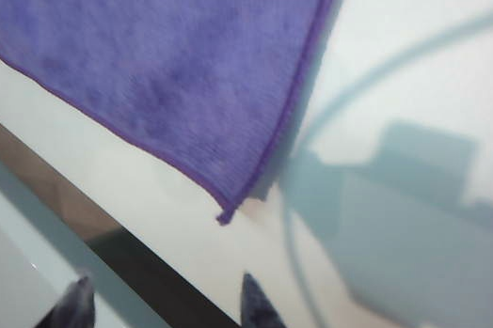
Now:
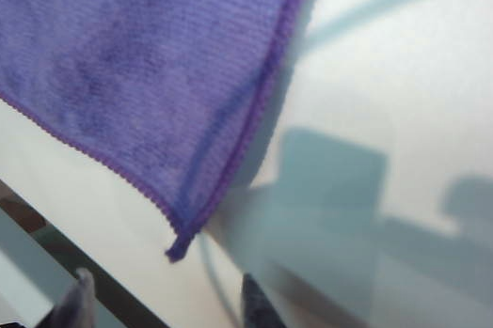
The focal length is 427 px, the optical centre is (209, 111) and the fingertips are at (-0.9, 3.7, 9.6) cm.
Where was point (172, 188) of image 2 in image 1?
[219, 176]
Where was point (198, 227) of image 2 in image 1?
[241, 199]
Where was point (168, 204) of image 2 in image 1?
[216, 188]
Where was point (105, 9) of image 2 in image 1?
[177, 41]
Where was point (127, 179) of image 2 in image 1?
[182, 171]
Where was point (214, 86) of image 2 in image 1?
[255, 96]
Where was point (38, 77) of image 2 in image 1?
[115, 93]
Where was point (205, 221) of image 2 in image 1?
[247, 194]
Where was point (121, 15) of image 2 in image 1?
[188, 45]
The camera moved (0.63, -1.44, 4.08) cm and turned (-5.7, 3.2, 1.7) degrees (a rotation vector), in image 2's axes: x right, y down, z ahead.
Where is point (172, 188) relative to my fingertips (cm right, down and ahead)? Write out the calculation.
Same point in image 1: (219, 176)
Lens distortion: small
With the camera's turn undone = (219, 176) rotated by (5.7, -3.2, -1.7) degrees = (196, 133)
Disparity in y = 133 - 188 = -55 px
Pixels from centre = 133 - 111 = 22 px
Depth = (focal length * move down - pixels from centre * move ahead) / disparity = (427 * (-1.44) - 22 * 4.08) / (-55) = (-614.88 - 89.76) / (-55) = -704.64 / (-55) = 12.8 cm
Right of the camera = (x - centre x) * depth / focal length = (172 - 209) * 12.8 / 427 = -1.1 cm
Down from the camera = (y - centre y) * depth / focal length = (188 - 111) * 12.8 / 427 = 2.3 cm
Offset = (right, down, depth) - fingertips = (-1.1, 2.3, 12.8) - (-0.9, 3.7, 9.6) = (-0.2, -1.4, 3.2) cm
Would the fingertips close on that exact spot? no
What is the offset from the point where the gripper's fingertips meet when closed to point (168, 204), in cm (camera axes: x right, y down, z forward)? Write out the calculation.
Same point in image 1: (216, 188)
Lens distortion: small
With the camera's turn undone = (216, 188) rotated by (5.7, -3.2, -1.7) degrees = (194, 145)
Disparity in y = 145 - 204 = -59 px
Pixels from centre = 145 - 111 = 34 px
Depth = (focal length * move down - pixels from centre * move ahead) / disparity = (427 * (-1.44) - 34 * 4.08) / (-59) = (-614.88 - 138.72) / (-59) = -753.6 / (-59) = 12.8 cm
Right of the camera = (x - centre x) * depth / focal length = (168 - 209) * 12.8 / 427 = -1.2 cm
Down from the camera = (y - centre y) * depth / focal length = (204 - 111) * 12.8 / 427 = 2.8 cm
Offset = (right, down, depth) - fingertips = (-1.2, 2.8, 12.8) - (-0.9, 3.7, 9.6) = (-0.3, -0.9, 3.2) cm
Would the fingertips close on that exact spot? no
